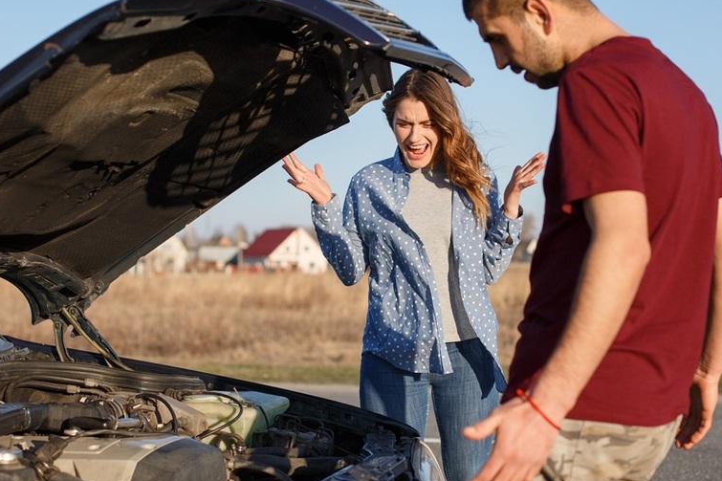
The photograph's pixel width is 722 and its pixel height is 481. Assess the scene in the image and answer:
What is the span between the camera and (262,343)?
16.7 m

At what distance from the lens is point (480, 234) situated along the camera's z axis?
423cm

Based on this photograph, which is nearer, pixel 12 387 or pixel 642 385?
pixel 642 385

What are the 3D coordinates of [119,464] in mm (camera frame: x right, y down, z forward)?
(-705, 653, 2810)

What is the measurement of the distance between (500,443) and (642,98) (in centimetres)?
85

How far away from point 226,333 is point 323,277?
10.2 m

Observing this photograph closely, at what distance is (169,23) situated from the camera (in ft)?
8.48

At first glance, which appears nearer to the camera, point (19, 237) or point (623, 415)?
point (623, 415)

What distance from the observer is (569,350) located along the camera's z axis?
2.08 meters

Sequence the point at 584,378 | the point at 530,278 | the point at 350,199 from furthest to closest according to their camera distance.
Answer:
the point at 350,199 > the point at 530,278 > the point at 584,378

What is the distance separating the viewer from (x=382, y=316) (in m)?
4.16

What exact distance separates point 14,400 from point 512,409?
2141 mm

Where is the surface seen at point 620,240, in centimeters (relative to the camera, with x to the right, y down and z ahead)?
(57, 0, 208)

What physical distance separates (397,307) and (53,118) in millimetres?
1766

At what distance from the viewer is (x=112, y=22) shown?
2.46m

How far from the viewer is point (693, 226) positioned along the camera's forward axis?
7.64 feet

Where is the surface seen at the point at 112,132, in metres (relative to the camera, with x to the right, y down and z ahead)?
(-0.84, -0.37, 3.28)

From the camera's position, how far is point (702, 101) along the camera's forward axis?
240 centimetres

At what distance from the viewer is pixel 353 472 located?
2.94 metres

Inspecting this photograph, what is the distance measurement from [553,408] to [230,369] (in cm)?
1098

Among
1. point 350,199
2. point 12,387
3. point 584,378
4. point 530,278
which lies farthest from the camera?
point 350,199

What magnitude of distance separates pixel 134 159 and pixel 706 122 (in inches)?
81.6

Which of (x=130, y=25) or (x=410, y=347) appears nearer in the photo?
(x=130, y=25)
